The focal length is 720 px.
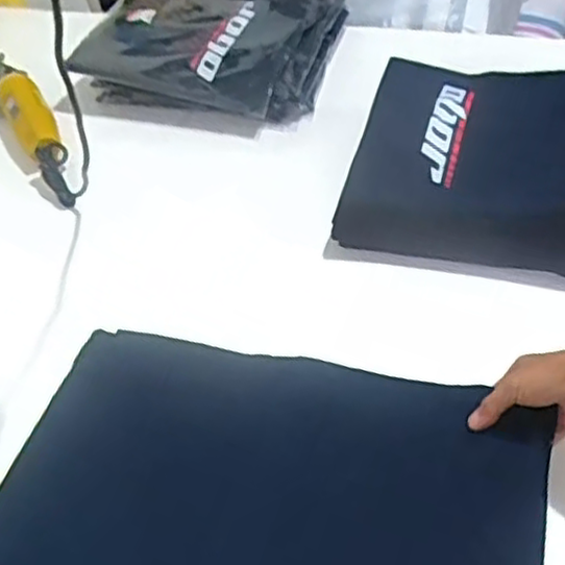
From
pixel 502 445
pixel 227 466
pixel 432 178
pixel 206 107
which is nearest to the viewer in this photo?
pixel 502 445

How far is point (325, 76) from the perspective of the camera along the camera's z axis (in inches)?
45.84

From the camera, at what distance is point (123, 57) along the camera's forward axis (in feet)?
3.83

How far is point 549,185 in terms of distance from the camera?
85.4 cm

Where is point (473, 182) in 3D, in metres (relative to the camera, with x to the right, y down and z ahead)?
(0.234, -0.121, 0.862)

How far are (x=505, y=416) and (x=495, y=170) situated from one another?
348mm

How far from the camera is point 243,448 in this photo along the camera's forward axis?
729mm

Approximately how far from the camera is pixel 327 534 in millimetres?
683

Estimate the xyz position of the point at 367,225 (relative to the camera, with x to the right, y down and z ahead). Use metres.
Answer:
(0.105, -0.069, 0.877)

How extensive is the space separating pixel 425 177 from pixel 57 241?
0.50 metres

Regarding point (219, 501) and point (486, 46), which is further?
point (486, 46)

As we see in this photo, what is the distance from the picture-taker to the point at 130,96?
1190 millimetres

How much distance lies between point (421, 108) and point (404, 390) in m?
0.39

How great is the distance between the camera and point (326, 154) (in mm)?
1129

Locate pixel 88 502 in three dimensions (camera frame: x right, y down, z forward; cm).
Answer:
(-18.2, 21.0, 69.8)

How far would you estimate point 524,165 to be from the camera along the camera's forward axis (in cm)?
86.6

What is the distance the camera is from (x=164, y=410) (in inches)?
29.75

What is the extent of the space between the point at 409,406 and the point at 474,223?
0.858ft

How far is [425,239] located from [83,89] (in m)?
0.64

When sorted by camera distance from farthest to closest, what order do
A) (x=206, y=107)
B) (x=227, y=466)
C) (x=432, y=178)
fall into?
(x=206, y=107), (x=432, y=178), (x=227, y=466)

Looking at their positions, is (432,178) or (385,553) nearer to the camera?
(385,553)

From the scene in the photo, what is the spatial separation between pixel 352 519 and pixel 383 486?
44 millimetres

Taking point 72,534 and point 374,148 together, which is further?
point 374,148
